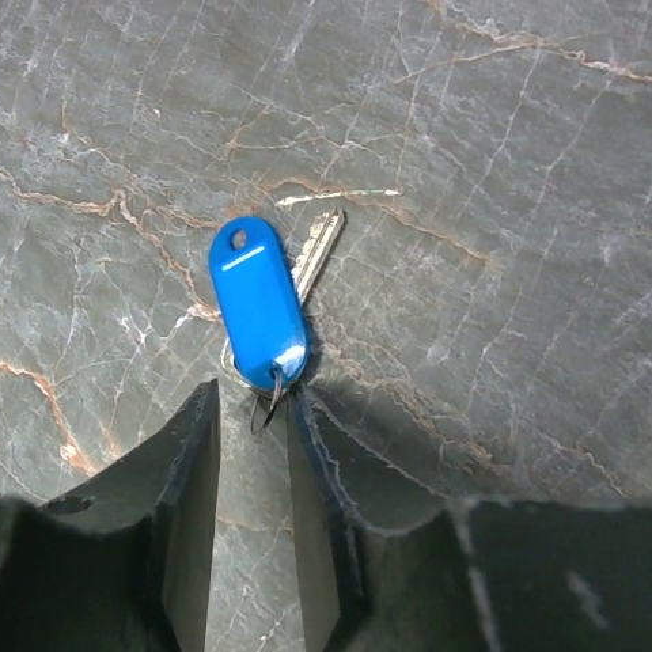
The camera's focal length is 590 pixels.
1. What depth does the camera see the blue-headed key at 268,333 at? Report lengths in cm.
roughly 15.2 cm
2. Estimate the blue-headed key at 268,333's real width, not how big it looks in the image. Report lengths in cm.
roughly 2.1 cm
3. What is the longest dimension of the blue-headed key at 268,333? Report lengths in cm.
roughly 4.9 cm
